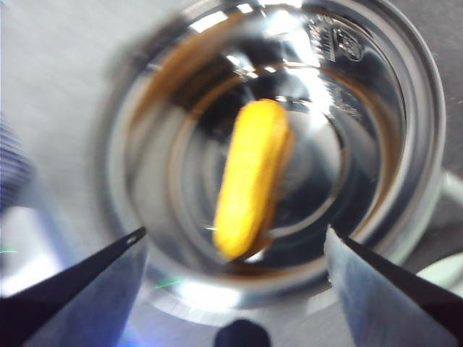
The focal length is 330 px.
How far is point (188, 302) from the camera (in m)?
0.185
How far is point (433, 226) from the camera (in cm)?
27.1
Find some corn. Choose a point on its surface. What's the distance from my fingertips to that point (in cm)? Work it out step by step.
Where the fingertips would meet: at (236, 235), depth ≈ 13.4 cm
Corn: at (255, 163), depth ≈ 23.8 cm
Ahead = object depth - fingertip depth = 23.8 - 13.4 = 10.4 cm
Right of the fingertips ≈ 1.3 cm
Down from the fingertips ≈ -3.3 cm
Straight-line distance = √(ahead² + right² + down²) = √(10.4² + 1.3² + (-3.3)²) = 11.0 cm
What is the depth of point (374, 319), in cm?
9.4
